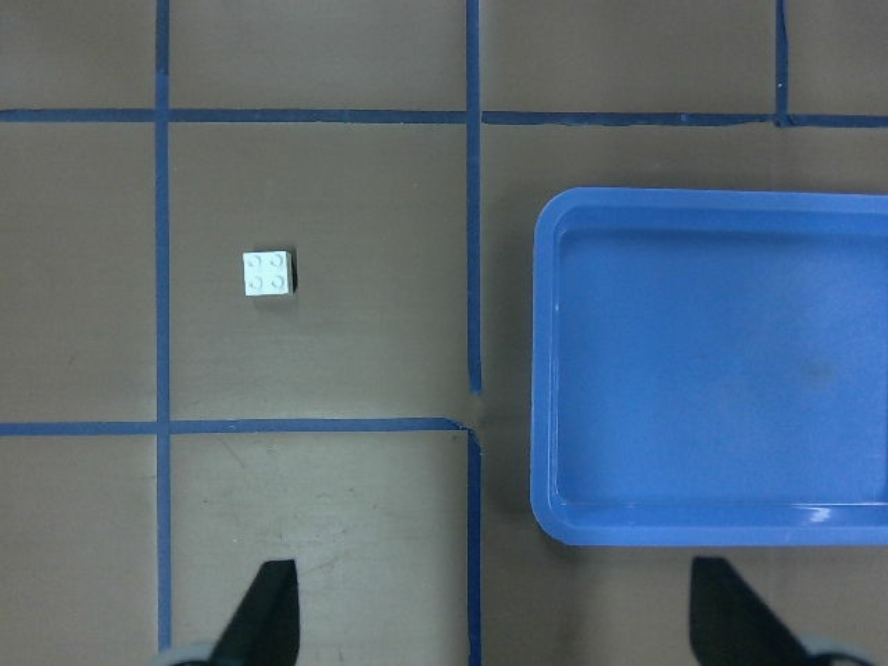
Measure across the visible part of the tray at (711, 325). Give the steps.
Real size: about 26.0 cm
Edges: (709, 192), (709, 544)
Size in the image = 544 - 192 = 352 px
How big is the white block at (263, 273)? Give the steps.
Real size: about 3.6 cm
Edges: (244, 273), (292, 273)
Size in the image = 292 - 244 = 48 px
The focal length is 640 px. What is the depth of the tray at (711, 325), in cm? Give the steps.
Distance = focal length * real size / size in the image = 640 * 26.0 / 352 = 47.3 cm
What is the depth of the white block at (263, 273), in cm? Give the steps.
Distance = focal length * real size / size in the image = 640 * 3.6 / 48 = 48.0 cm
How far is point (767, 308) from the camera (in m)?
0.51
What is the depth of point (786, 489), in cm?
51.2
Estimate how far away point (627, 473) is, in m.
0.51
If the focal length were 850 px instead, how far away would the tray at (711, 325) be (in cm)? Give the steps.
Distance = focal length * real size / size in the image = 850 * 26.0 / 352 = 62.8 cm
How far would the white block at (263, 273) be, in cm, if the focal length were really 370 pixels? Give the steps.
Distance = focal length * real size / size in the image = 370 * 3.6 / 48 = 27.8 cm
